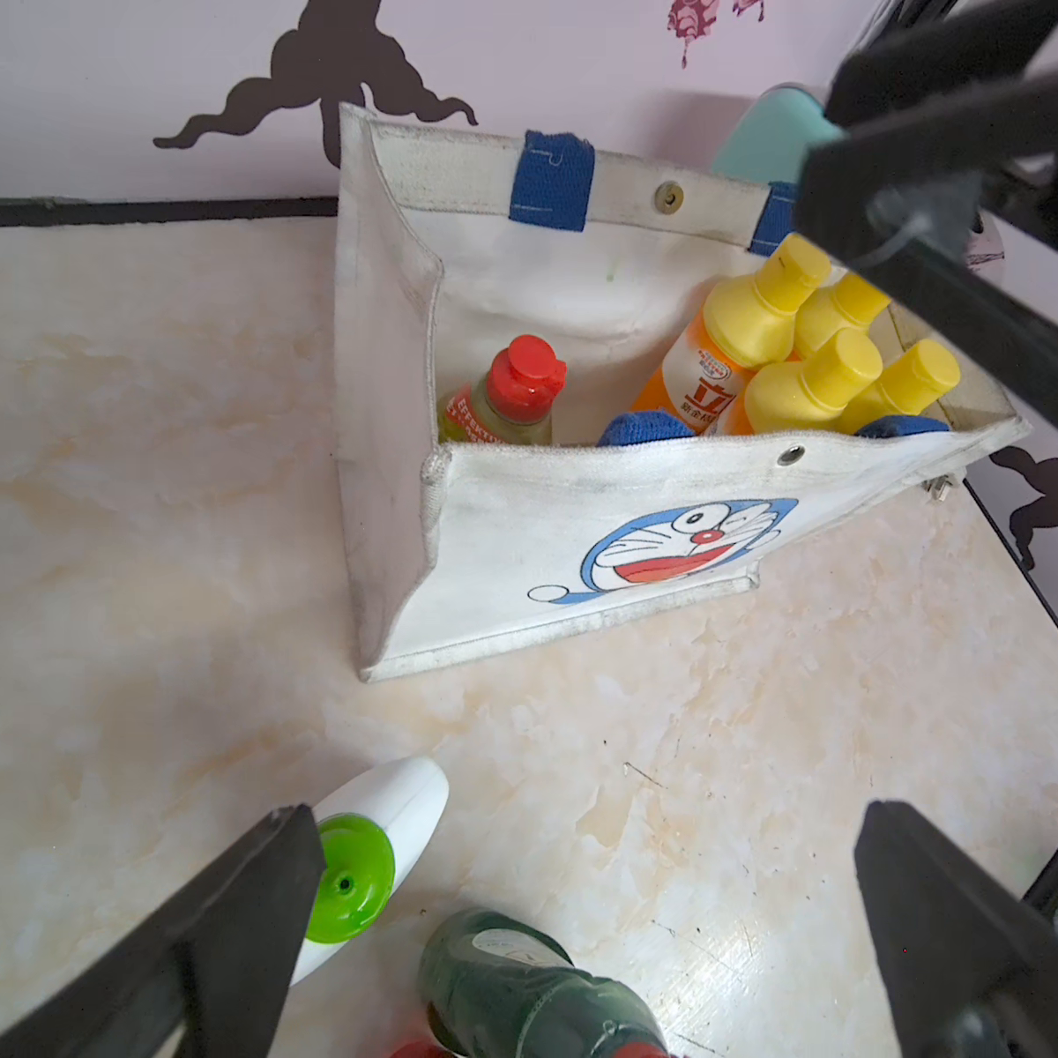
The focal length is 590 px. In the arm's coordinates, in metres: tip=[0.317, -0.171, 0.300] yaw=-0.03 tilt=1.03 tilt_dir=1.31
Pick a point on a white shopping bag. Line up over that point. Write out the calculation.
White shopping bag: pixel (510, 545)
Going straight down, the gripper lands at: (401, 861)
Error right in the picture ≈ 0.012 m
Error up in the picture ≈ 0.105 m
Picture right, in the arm's axes = (cos(yaw), sin(yaw)) = (cos(-0.03), sin(-0.03)) = (1.000, -0.030)
Picture up, in the arm's axes = (-sin(yaw), cos(yaw)) = (0.030, 1.000)
Move = error right · picture right + error up · picture up = 0.012 · (1.000, -0.030) + 0.105 · (0.030, 1.000) = (0.015, 0.105) m
Goal = tip + move = (0.317, -0.171) + (0.015, 0.105) = (0.332, -0.066) m
Length of the move = √(0.015² + 0.105²) = 0.106 m
Lined up to begin with (within 0.02 m)? 0.106 ≥ 0.02, so no
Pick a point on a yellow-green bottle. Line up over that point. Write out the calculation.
Yellow-green bottle: pixel (921, 376)
Going straight down, the gripper lands at: (401, 861)
Error right in the picture ≈ 0.199 m
Error up in the picture ≈ 0.193 m
Picture right, in the arm's axes = (cos(yaw), sin(yaw)) = (cos(-0.03), sin(-0.03)) = (1.000, -0.030)
Picture up, in the arm's axes = (-sin(yaw), cos(yaw)) = (0.030, 1.000)
Move = error right · picture right + error up · picture up = 0.199 · (1.000, -0.030) + 0.193 · (0.030, 1.000) = (0.205, 0.187) m
Goal = tip + move = (0.317, -0.171) + (0.205, 0.187) = (0.522, 0.016) m
Length of the move = √(0.205² + 0.187²) = 0.277 m
Lined up to begin with (within 0.02 m)? 0.277 ≥ 0.02, so no
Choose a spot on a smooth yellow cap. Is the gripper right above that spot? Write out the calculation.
Smooth yellow cap: pixel (845, 365)
Going straight down, the gripper lands at: (401, 861)
Error right in the picture ≈ 0.148 m
Error up in the picture ≈ 0.183 m
Picture right, in the arm's axes = (cos(yaw), sin(yaw)) = (cos(-0.03), sin(-0.03)) = (1.000, -0.030)
Picture up, in the arm's axes = (-sin(yaw), cos(yaw)) = (0.030, 1.000)
Move = error right · picture right + error up · picture up = 0.148 · (1.000, -0.030) + 0.183 · (0.030, 1.000) = (0.153, 0.179) m
Goal = tip + move = (0.317, -0.171) + (0.153, 0.179) = (0.470, 0.008) m
Length of the move = √(0.153² + 0.179²) = 0.235 m
Lined up (within 0.02 m)? 0.235 ≥ 0.02, so no
